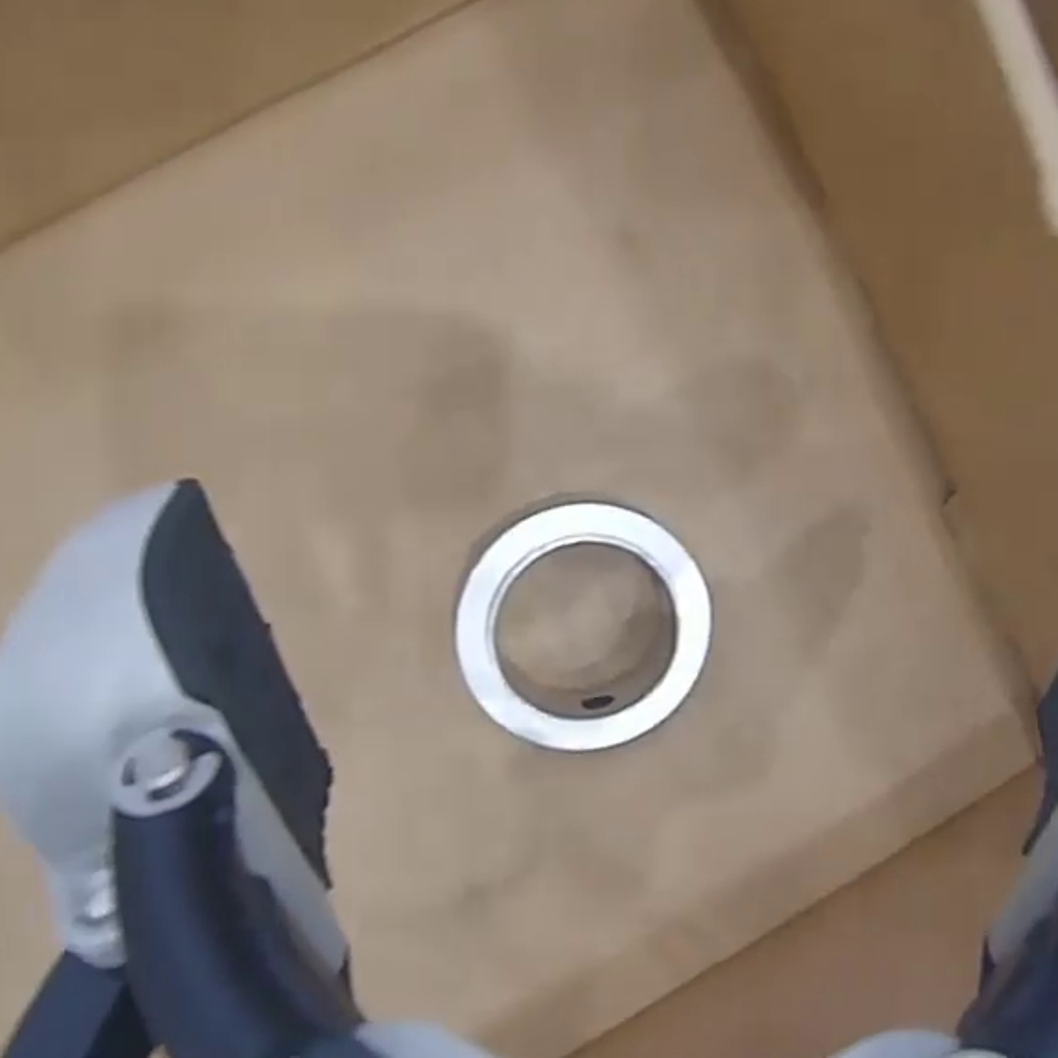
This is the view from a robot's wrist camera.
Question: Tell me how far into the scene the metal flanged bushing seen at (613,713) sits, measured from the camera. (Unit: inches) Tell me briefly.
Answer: The metal flanged bushing seen at (613,713) sits about 6.8 inches away.

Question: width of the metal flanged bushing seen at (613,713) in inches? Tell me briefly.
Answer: Somewhere near 1.9 inches.

